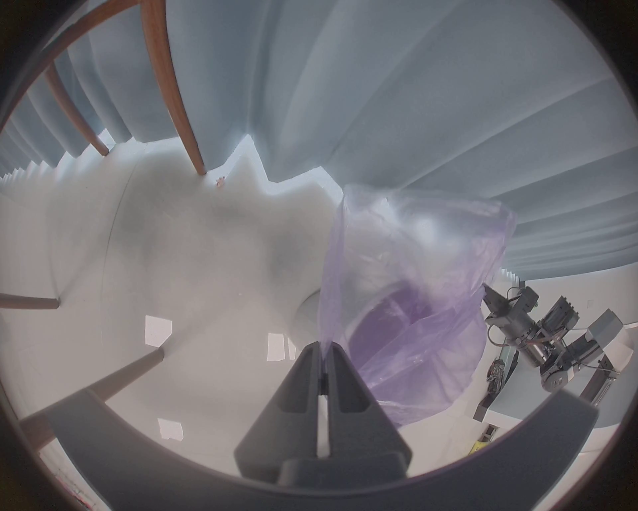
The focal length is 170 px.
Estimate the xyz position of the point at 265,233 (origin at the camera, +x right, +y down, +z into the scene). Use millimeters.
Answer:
(-120, -50, 376)

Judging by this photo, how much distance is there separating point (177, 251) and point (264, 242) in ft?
0.635

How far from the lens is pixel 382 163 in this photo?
293 mm

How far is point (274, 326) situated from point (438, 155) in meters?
0.441

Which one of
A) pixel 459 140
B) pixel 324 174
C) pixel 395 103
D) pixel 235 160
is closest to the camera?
pixel 459 140

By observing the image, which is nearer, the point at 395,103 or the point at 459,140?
the point at 459,140

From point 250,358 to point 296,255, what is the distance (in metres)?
0.253

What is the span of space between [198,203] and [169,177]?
10.8cm

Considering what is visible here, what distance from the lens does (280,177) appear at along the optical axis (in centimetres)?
35.6

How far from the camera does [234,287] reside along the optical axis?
0.338m

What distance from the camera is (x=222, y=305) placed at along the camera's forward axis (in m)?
0.324

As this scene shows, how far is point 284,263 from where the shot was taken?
1.260ft

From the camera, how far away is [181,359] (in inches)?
10.61

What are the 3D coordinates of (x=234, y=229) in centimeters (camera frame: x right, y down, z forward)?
(-18.6, -5.8, 35.1)

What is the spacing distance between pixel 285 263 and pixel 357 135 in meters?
0.308

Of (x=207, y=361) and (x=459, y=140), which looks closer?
(x=459, y=140)

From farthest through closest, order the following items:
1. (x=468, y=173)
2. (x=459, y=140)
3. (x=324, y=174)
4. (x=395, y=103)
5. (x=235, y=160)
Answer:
(x=324, y=174), (x=235, y=160), (x=468, y=173), (x=395, y=103), (x=459, y=140)

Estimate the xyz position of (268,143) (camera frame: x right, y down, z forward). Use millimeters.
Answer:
(-98, -219, 294)

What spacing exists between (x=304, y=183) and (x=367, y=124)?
21.2 cm

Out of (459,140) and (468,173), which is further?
(468,173)

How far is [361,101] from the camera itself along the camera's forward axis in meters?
0.221

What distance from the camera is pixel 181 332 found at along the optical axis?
0.925ft

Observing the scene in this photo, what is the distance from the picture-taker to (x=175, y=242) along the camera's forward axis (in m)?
0.301
